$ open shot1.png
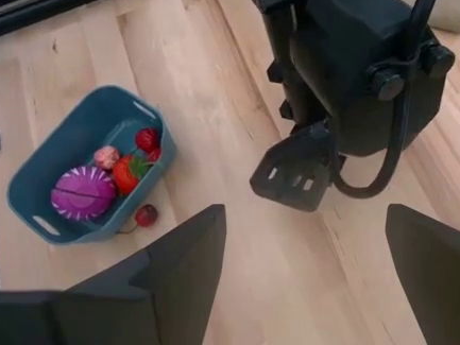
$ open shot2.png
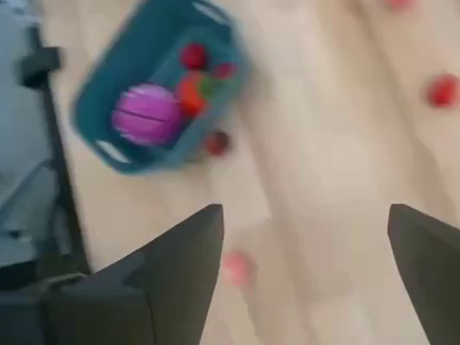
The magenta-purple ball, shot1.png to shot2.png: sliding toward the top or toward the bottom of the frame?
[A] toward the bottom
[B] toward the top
[B] toward the top
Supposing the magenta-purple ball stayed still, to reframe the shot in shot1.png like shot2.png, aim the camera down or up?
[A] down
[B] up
[A] down
